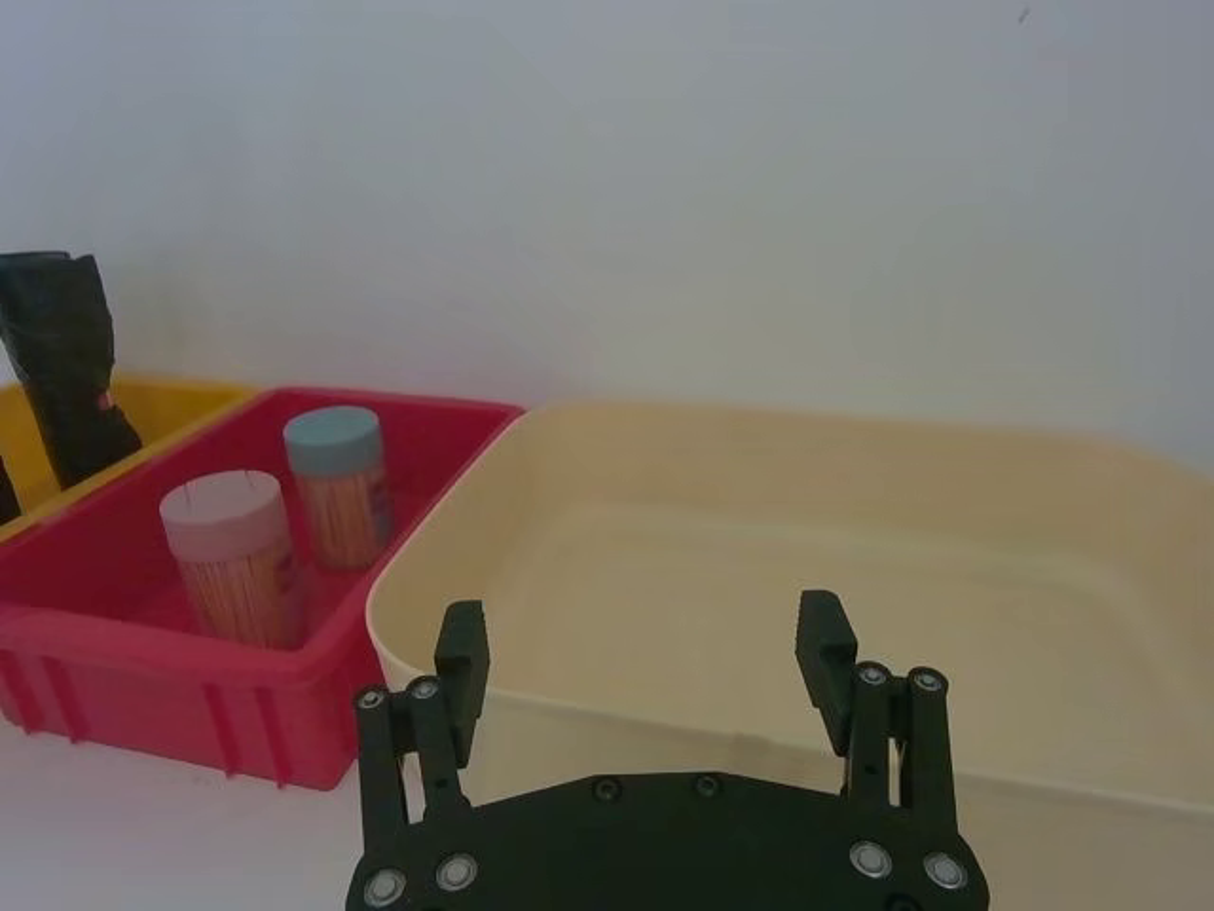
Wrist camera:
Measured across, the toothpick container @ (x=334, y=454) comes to four centimetres.
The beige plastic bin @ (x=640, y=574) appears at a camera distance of forty-three centimetres.
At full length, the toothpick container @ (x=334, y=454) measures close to nine centimetres.
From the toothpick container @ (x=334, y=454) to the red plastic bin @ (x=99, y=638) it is fourteen centimetres.
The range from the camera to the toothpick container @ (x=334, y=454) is thirty-nine centimetres.
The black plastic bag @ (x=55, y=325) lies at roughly forty-one centimetres from the camera.
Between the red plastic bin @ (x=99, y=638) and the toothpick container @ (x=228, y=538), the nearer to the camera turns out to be the red plastic bin.
